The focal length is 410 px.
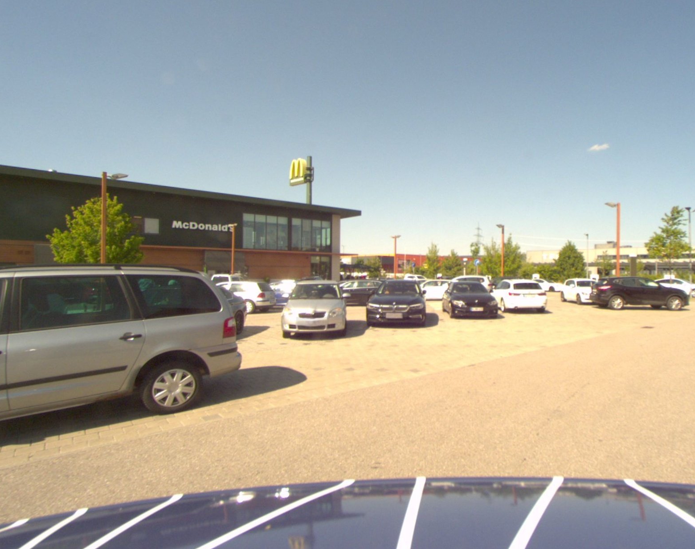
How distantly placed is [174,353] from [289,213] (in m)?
42.4

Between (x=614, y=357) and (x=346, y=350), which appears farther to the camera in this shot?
(x=346, y=350)

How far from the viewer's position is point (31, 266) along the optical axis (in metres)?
36.3

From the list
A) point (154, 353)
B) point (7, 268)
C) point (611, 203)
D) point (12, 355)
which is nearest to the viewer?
point (12, 355)

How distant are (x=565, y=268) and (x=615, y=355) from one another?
143 feet

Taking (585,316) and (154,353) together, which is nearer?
(154,353)

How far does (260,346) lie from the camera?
10.6 metres

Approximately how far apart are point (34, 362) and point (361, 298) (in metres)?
17.9

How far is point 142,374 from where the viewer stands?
5.00 meters

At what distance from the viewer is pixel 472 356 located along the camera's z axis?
8.48 meters

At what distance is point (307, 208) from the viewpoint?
45.8m

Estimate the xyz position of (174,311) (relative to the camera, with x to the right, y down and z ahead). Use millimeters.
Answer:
(-1983, 448, 5339)

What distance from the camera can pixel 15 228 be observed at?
117 feet

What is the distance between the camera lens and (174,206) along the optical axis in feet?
135

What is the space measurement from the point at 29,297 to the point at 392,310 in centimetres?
878

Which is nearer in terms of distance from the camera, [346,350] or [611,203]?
[346,350]

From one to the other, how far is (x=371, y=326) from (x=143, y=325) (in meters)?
8.19

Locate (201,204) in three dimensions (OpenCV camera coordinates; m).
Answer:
(-13.30, -6.67, 42.25)

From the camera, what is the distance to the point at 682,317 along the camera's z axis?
14110 millimetres

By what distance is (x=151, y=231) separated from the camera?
40480 millimetres

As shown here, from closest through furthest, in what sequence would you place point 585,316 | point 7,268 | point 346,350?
point 346,350 → point 585,316 → point 7,268

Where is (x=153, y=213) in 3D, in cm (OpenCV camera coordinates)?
(-1664, -548, 4030)

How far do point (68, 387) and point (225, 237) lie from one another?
40.0 meters
